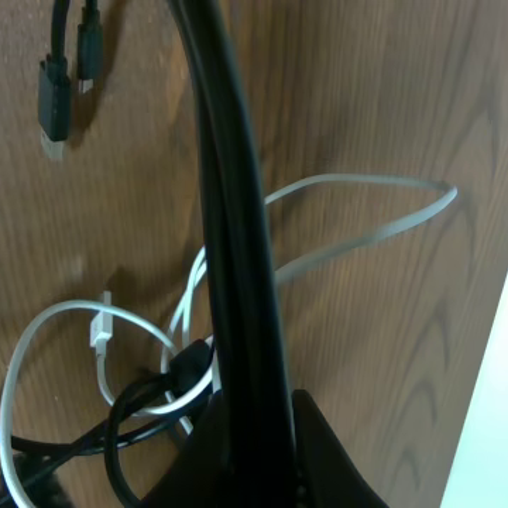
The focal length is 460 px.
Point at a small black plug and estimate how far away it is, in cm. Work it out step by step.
Pixel: (55, 98)
Edges: (55, 58), (55, 160)
Apparent size = 160 - 58 = 102 px
True size ~ 4.4 cm
Distance = focal length * true size / apparent size = 460 * 4.4 / 102 = 19.8 cm
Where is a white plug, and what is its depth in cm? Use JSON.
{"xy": [102, 322], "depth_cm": 25.2}
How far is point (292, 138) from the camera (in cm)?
27.4
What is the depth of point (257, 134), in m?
0.260
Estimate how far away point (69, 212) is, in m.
0.226
